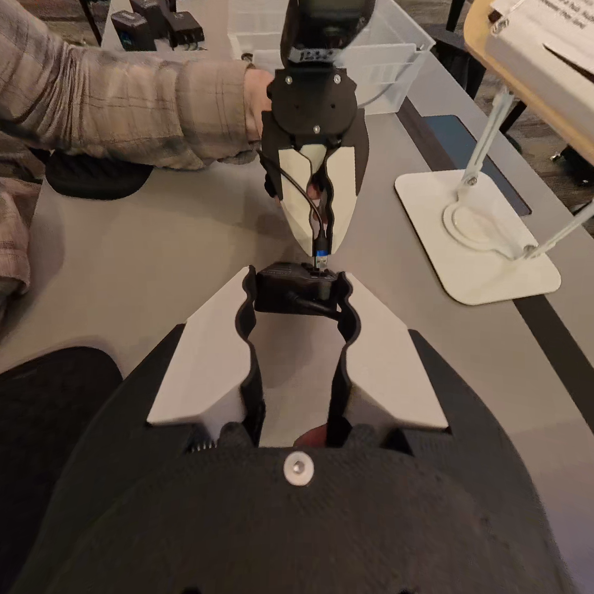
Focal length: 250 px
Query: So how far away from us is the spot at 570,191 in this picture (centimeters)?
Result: Approx. 152.4 centimeters.
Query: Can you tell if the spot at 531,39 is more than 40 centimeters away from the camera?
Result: No.
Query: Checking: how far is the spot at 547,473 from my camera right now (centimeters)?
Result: Approx. 23.5 centimeters.
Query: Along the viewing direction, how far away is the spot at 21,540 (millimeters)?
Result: Approx. 179 millimeters.
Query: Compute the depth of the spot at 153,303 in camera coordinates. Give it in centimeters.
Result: Approx. 28.2 centimeters.
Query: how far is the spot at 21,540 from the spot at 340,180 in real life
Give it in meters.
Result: Approx. 0.365 meters.
